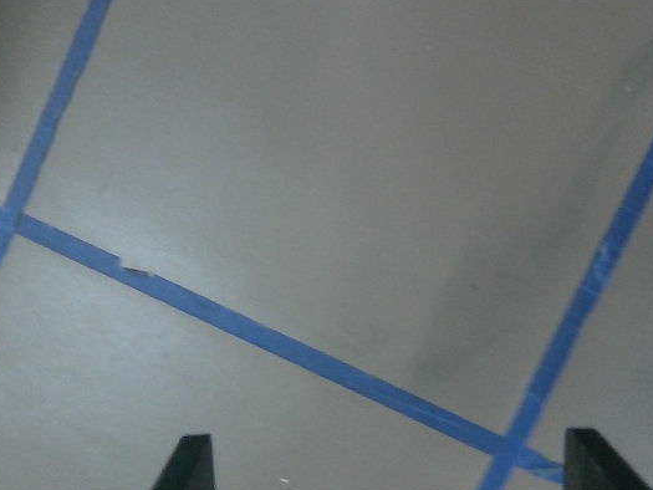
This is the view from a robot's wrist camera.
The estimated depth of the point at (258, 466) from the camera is 0.261 metres.
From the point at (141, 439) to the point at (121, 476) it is 0.020 metres.
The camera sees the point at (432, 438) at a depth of 0.252 metres.
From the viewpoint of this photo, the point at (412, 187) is 0.244 metres away.
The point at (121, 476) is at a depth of 0.269 metres.
